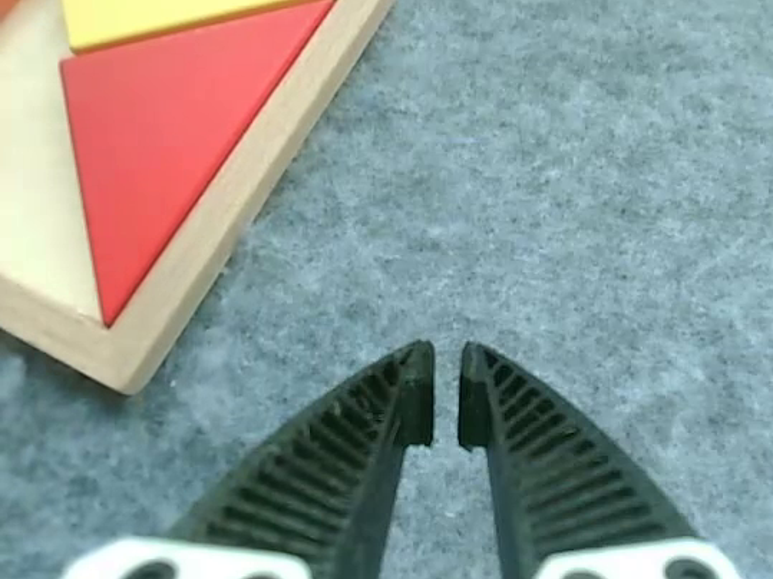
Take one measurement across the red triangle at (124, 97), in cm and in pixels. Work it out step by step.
True span ≈ 4.6 cm
Edge pixels: (69, 59), (222, 164)
Apparent span = √((222 − 69)² + (164 − 59)²) = 186 px
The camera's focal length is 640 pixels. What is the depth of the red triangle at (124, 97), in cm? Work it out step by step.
Distance = focal length × true span / apparent span = 640 × 4.6 / 186 = 15.8 cm
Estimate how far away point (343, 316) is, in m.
0.151
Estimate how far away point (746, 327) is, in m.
0.156
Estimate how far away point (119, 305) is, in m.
0.140
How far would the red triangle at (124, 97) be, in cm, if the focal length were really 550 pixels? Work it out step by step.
Distance = focal length × true span / apparent span = 550 × 4.6 / 186 = 13.6 cm
